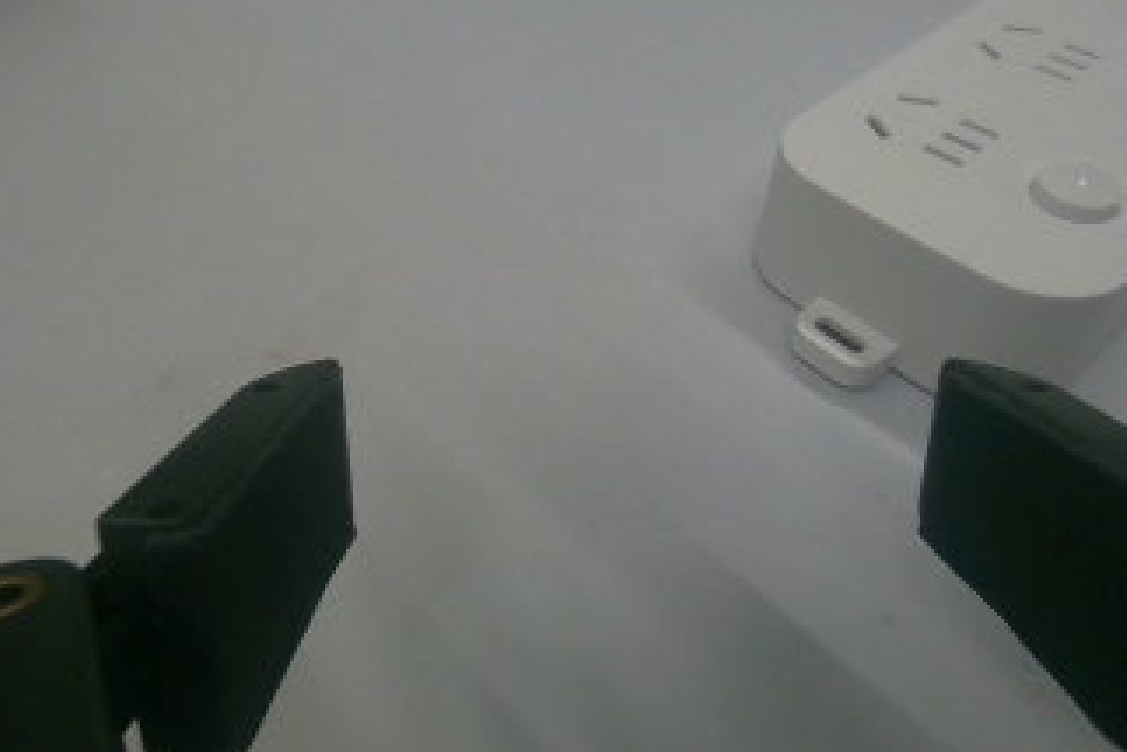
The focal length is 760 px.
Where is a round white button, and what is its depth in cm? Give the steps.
Location: (1076, 190)
Endpoints: (1030, 194), (1121, 194)
Apparent span = 1121 - 1030 = 91 px
Real span: about 1.5 cm
Distance from the camera = focal length * real span / apparent span = 760 * 1.5 / 91 = 12.5 cm
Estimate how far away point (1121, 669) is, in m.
0.068
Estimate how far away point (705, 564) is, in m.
0.127
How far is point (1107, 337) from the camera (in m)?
0.140
